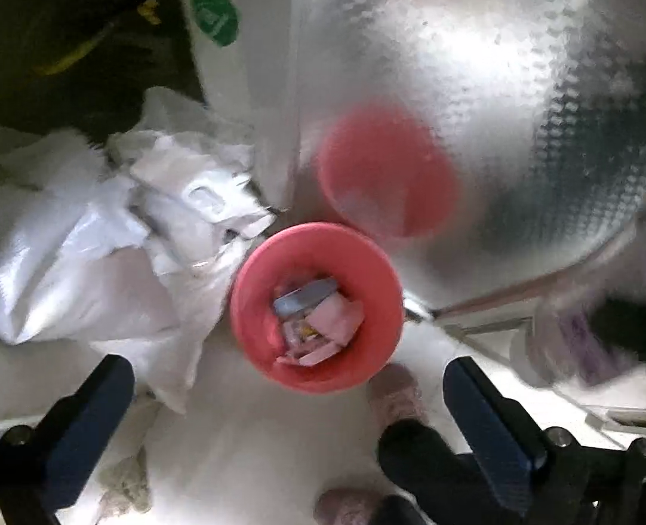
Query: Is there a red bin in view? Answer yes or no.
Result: Yes.
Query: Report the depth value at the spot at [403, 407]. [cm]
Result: Its depth is about 62.8 centimeters.
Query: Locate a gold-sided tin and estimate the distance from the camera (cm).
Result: I don't see any gold-sided tin in this image.
